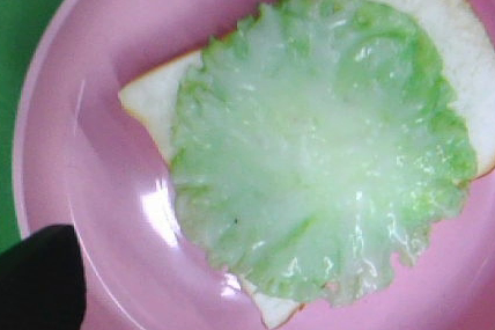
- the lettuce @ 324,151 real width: 113 millimetres.
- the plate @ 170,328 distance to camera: 228 millimetres.
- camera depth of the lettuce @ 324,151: 212 millimetres.
